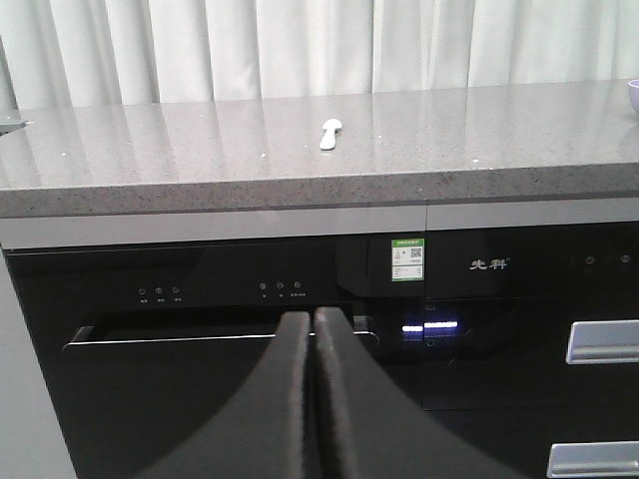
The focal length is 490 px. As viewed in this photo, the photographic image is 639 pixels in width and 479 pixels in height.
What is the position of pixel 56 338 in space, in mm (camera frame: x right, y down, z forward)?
(-371, 178, 739)

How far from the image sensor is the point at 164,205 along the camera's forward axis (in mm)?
652

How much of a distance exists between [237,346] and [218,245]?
0.16 m

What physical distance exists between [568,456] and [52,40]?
1.41 meters

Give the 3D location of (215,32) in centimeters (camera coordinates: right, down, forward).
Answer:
(-21.5, -43.6, 116.4)

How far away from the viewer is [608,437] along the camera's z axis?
80.0 centimetres

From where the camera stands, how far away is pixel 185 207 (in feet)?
2.14

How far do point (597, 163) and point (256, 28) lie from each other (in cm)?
82.3

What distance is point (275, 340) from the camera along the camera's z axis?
0.328 ft

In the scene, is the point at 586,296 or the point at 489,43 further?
the point at 489,43

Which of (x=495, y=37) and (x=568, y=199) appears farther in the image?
(x=495, y=37)

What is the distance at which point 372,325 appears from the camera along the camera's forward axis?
0.71 m

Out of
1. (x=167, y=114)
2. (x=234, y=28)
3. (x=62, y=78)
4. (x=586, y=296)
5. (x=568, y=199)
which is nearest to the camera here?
(x=568, y=199)

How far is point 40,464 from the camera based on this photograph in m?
0.84

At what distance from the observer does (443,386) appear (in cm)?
76.7

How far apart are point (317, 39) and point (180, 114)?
37.2 cm

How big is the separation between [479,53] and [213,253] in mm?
834

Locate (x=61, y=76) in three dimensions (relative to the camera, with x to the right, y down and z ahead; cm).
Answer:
(-62.7, -36.3, 127.3)

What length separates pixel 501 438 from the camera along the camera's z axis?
806mm

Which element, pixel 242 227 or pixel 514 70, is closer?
pixel 242 227

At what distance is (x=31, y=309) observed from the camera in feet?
2.37

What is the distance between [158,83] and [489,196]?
0.92 m

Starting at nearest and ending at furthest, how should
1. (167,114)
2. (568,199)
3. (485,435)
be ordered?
1. (568,199)
2. (485,435)
3. (167,114)
